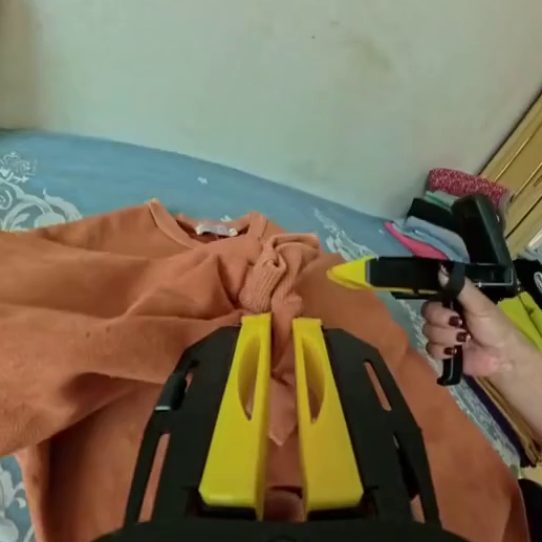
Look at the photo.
> Which of the surface at 325,197 and the surface at 86,528 is the camera farther from?
surface at 325,197
> Which of the surface at 452,238 and the surface at 285,157 is the camera farther from?
surface at 452,238
> Which of the surface at 196,182 and the surface at 376,96 is the camera farther from?
surface at 376,96
